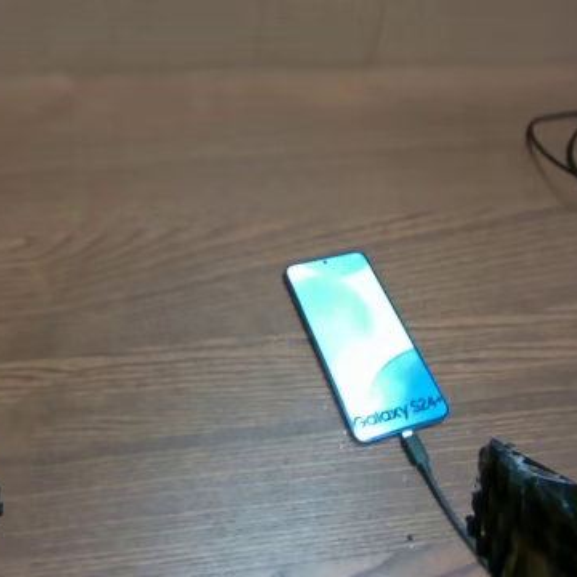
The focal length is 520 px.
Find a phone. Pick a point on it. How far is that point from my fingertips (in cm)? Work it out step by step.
Where the fingertips would meet: at (231, 474), depth ≈ 9.5 cm
Phone: at (387, 391), depth ≈ 37.9 cm
Forward = object depth − fingertip depth = 37.9 − 9.5 = 28.4 cm
Right of the fingertips ≈ 11.0 cm
Down from the fingertips ≈ 4.1 cm
Total distance = √(forward² + right² + down²) = √(28.4² + 11.0² + 4.1²) = 30.7 cm
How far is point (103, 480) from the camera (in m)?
0.339
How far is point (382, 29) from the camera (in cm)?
61.6
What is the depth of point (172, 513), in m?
0.330
